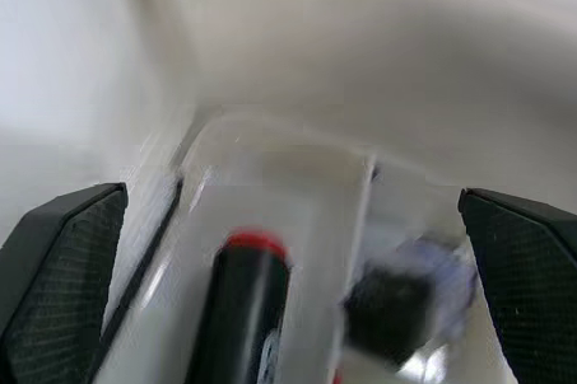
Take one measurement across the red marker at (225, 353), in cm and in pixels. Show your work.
Actual size ≈ 1.9 cm
Endpoints: (194, 348), (276, 361)
Size in the image = sqrt((276 - 194)^2 + (361 - 348)^2) = 83 px
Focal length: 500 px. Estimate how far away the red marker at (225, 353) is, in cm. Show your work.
Distance = focal length * actual size / size in the image = 500 * 1.9 / 83 = 11.4 cm
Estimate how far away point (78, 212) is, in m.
0.078
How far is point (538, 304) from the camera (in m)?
0.075
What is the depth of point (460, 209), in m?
0.102
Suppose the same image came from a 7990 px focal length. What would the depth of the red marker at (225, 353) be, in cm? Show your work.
Distance = focal length * actual size / size in the image = 7990 * 1.9 / 83 = 182.9 cm
